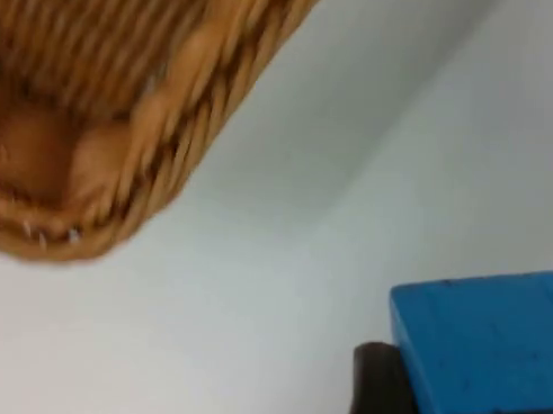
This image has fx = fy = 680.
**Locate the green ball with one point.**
not found

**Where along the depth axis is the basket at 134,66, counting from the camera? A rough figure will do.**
23cm

